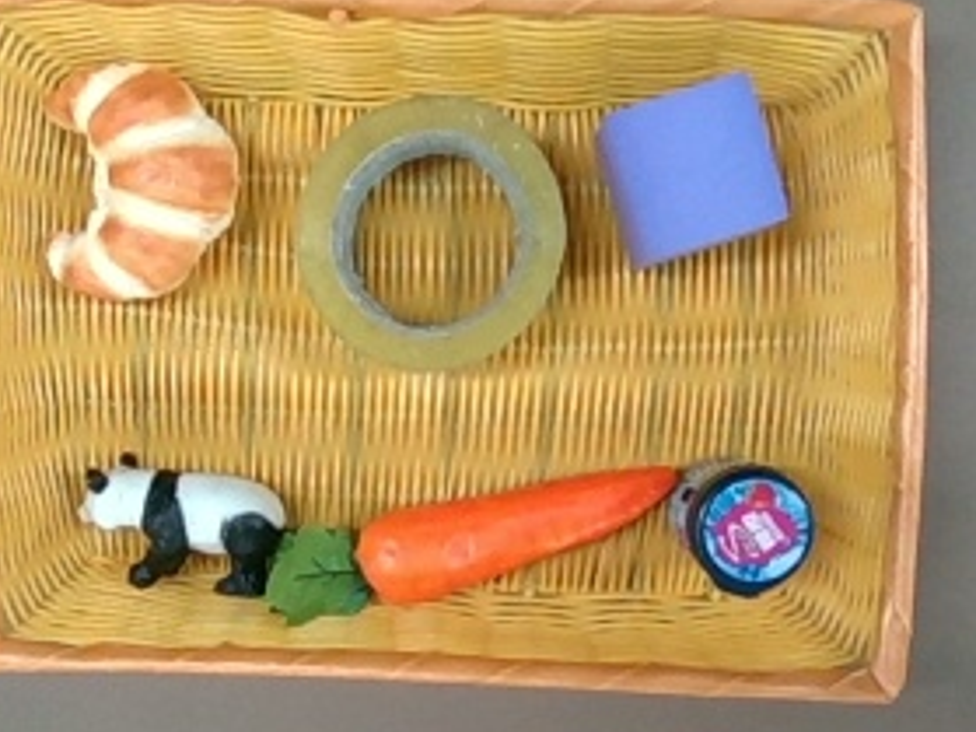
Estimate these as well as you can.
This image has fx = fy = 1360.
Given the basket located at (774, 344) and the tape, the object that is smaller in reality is the tape.
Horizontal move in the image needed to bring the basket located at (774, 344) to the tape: left.
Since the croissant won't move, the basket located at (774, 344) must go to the left in the image to meet it.
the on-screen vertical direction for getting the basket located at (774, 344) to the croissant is up
